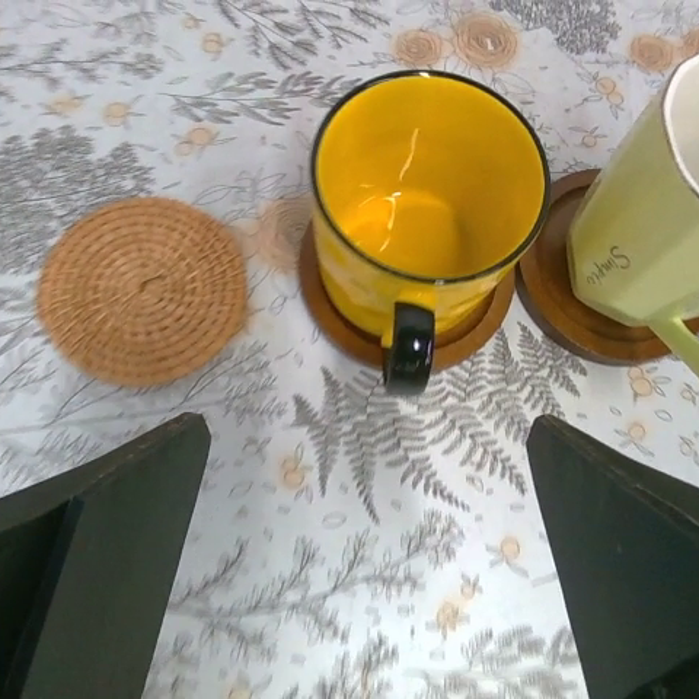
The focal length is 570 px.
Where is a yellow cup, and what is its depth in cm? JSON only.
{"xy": [430, 171], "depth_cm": 26.5}
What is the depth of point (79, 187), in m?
0.29
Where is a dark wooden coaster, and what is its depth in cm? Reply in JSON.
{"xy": [573, 324], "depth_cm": 28.3}
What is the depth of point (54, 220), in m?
0.28
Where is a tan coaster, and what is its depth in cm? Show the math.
Pixel: (141, 294)
Edge pixels: (54, 344), (232, 238)
Size in pixels = √((232 − 54)² + (344 − 238)²) = 207 px
Actual size ≈ 9.7 cm
Distance = focal length × actual size ÷ size in pixels = 570 × 9.7 ÷ 207 = 26.7 cm
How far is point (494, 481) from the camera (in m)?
0.27
